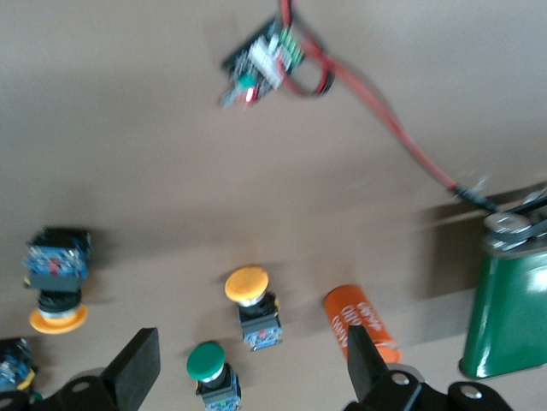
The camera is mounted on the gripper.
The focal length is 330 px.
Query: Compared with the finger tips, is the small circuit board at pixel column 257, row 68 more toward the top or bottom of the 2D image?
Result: top
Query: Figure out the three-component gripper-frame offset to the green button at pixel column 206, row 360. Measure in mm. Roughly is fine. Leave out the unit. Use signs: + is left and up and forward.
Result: [58, -99, 150]
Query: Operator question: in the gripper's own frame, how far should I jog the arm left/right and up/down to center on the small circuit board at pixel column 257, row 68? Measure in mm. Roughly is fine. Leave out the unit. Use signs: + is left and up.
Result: [3, 153]
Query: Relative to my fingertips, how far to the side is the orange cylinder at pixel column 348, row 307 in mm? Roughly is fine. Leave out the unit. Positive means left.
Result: -78
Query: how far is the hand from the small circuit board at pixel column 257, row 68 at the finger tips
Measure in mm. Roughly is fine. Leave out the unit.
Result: 171
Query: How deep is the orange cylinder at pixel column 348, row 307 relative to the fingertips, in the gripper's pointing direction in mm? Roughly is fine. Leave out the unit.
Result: 145
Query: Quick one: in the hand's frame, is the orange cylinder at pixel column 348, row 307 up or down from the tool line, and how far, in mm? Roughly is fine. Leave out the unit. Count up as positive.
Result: -44
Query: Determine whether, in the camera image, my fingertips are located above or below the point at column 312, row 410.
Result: above
